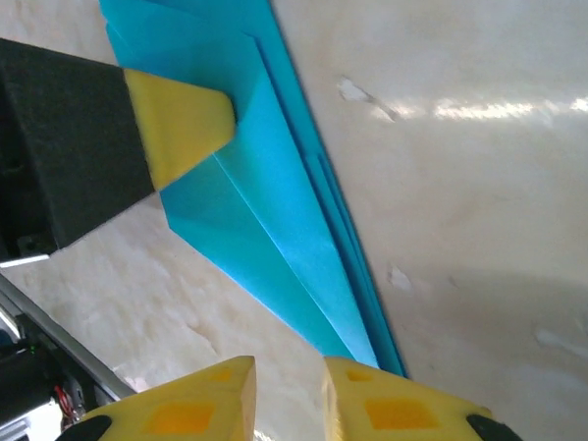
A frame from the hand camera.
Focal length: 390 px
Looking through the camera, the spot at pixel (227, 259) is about 164 mm away.
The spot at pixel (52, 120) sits 102 mm from the camera.
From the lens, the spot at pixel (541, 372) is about 93 mm away.
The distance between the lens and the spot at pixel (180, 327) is 207 mm.
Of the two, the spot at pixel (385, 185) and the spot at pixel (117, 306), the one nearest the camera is the spot at pixel (385, 185).
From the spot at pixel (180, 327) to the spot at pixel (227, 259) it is 69 mm.
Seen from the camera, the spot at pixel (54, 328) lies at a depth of 376 mm.
